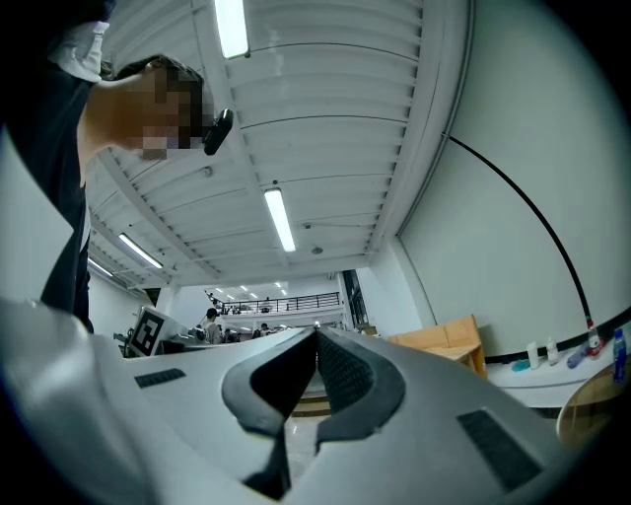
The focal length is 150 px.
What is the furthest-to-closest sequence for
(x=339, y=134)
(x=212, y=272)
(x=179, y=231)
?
1. (x=212, y=272)
2. (x=179, y=231)
3. (x=339, y=134)

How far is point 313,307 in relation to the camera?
444.0 centimetres

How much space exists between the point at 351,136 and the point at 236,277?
11.706 feet

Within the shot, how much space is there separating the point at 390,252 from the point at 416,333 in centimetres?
134.8

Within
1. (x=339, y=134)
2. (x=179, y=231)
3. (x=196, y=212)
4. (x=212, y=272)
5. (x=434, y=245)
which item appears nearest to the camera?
(x=339, y=134)

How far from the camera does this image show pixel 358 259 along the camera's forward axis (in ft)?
11.27

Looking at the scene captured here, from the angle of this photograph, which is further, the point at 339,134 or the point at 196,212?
the point at 196,212

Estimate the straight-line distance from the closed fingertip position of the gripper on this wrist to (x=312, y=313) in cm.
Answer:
463.4

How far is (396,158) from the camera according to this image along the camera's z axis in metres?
1.57

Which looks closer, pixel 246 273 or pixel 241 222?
pixel 241 222

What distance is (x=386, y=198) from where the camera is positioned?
207.9cm

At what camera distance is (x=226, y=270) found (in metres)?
3.29

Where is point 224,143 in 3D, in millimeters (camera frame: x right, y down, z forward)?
(-992, -1174, 1208)

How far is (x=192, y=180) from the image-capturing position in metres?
1.44

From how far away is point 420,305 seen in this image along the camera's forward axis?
1777 millimetres

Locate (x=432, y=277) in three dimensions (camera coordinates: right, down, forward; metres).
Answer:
(1.554, 0.328, 1.691)

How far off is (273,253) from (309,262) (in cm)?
85.7

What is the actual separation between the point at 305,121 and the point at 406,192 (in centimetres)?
151.8

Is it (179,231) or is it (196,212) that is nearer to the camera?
(196,212)

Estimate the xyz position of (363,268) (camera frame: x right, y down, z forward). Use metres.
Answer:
(1.217, 0.407, 3.796)

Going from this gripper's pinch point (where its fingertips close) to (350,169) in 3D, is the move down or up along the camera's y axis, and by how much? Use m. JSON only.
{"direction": "up", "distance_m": 1.112}

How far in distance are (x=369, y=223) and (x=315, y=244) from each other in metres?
1.10

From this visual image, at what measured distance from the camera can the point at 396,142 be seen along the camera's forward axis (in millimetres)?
1398

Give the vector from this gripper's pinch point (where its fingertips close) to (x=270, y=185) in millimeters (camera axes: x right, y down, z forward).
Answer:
(-590, -917, 1643)

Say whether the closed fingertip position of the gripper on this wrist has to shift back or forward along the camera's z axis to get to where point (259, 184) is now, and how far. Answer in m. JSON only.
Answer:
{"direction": "forward", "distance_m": 1.607}

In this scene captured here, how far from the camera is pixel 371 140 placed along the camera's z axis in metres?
1.39

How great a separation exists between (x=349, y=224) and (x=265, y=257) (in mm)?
1852
